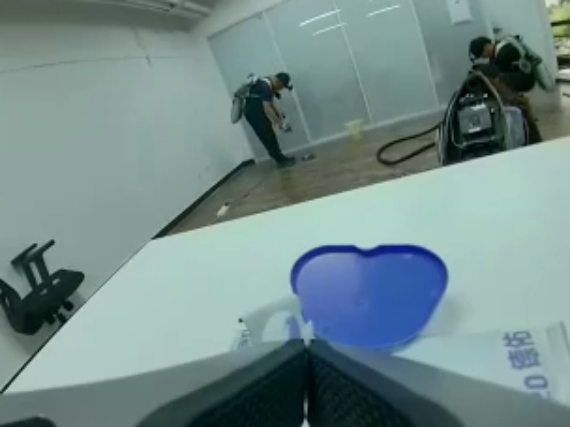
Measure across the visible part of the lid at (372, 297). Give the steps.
True span ≈ 9.7 cm
Edge pixels: (297, 297), (441, 297)
Span in pixels = 441 - 297 = 144 px
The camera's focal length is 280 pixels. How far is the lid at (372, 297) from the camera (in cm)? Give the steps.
Distance = focal length · true span / span in pixels = 280 · 9.7 / 144 = 18.9 cm
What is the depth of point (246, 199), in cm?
306.8
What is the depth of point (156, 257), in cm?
46.7
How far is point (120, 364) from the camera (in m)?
0.247
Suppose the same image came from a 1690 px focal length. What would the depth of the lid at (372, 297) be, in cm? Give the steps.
Distance = focal length · true span / span in pixels = 1690 · 9.7 / 144 = 113.8 cm
